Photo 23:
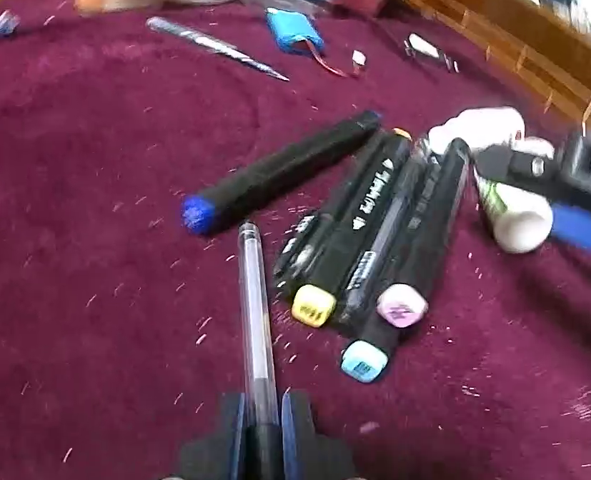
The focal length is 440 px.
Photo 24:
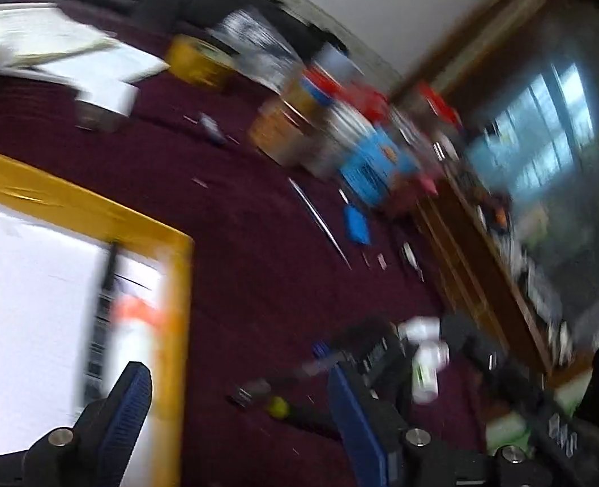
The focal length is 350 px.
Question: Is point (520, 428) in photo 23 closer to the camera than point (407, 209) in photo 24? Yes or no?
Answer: Yes

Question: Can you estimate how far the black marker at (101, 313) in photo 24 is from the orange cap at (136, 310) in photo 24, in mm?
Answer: 22 mm

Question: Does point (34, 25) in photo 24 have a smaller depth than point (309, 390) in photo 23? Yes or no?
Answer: No

